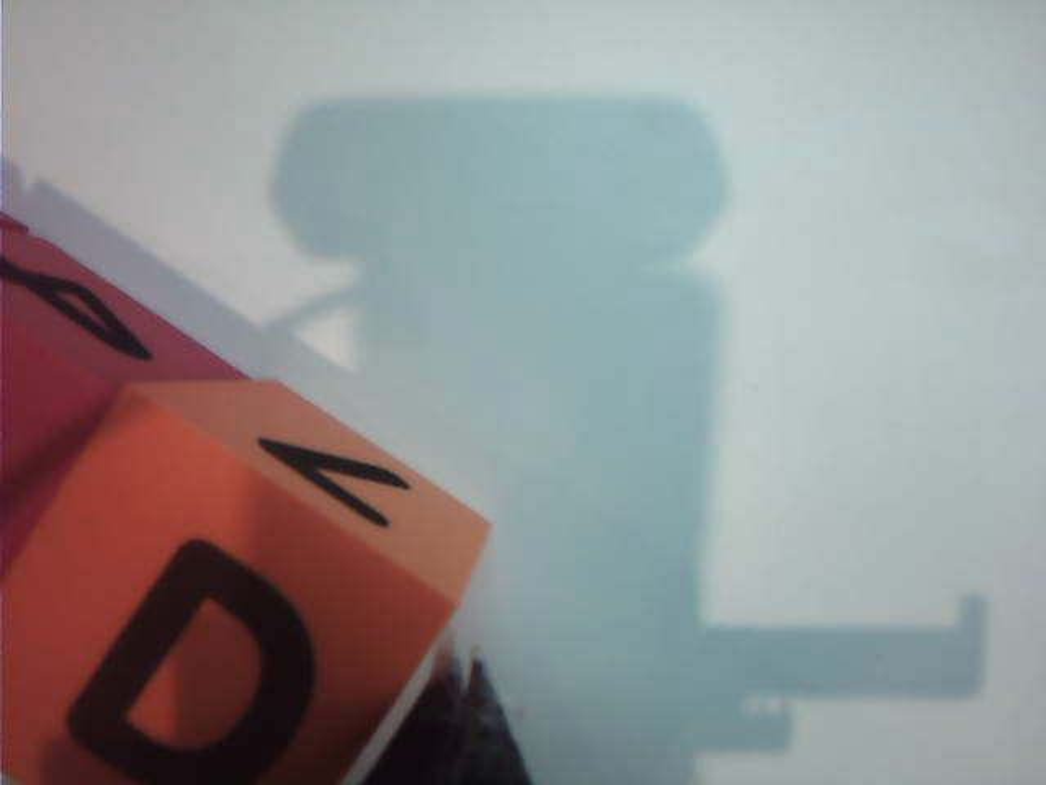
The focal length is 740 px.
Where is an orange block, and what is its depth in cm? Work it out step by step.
Position in the image: (237, 576)
Endpoints: (45, 515), (373, 728)
Size in the image = √((373 − 45)² + (728 − 515)²) = 391 px
Actual size ≈ 4.9 cm
Distance = focal length × actual size ÷ size in the image = 740 × 4.9 ÷ 391 = 9.3 cm
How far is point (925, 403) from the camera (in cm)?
14.4
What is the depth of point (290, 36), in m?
0.144
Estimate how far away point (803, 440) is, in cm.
14.5
